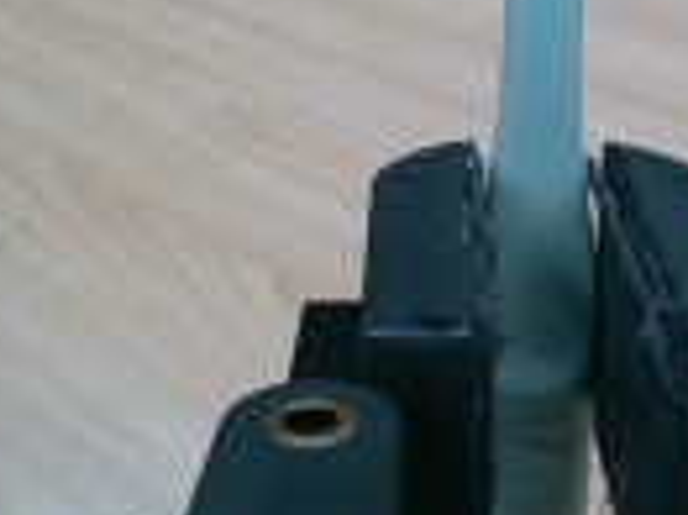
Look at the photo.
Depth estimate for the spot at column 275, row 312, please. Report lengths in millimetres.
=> 332
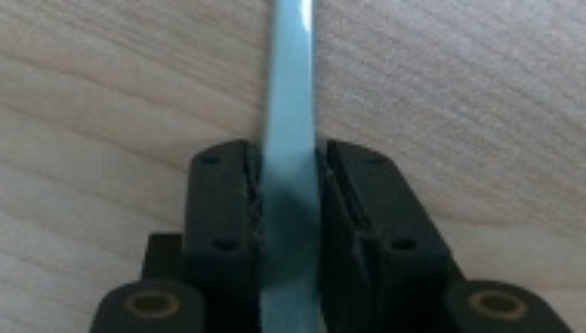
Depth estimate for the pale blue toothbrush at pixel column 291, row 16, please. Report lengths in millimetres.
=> 101
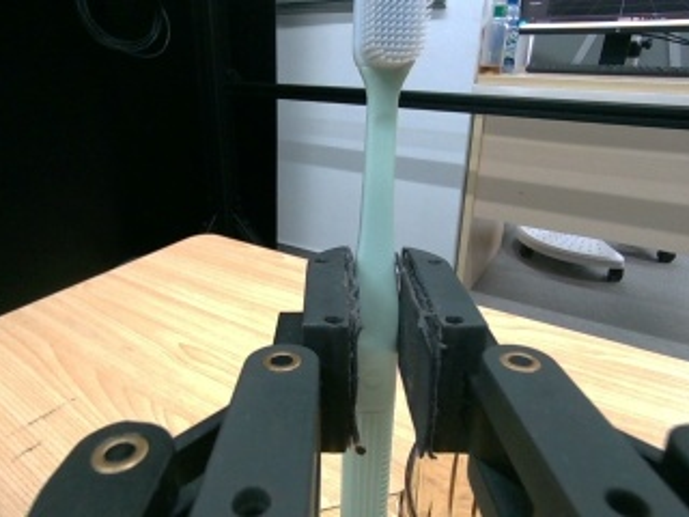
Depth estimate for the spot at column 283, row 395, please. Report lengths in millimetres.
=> 65
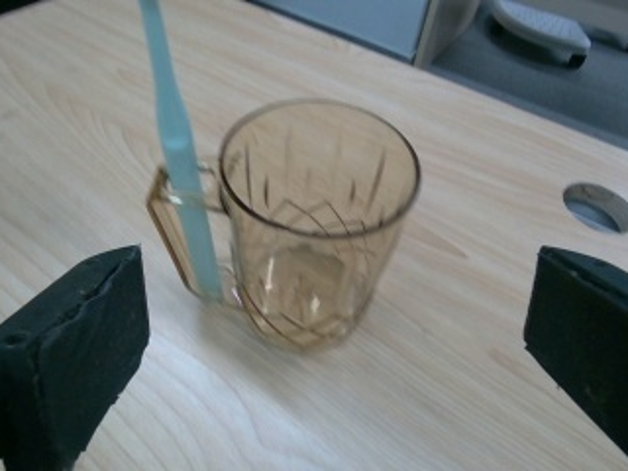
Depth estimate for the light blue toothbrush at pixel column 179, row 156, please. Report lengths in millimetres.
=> 162
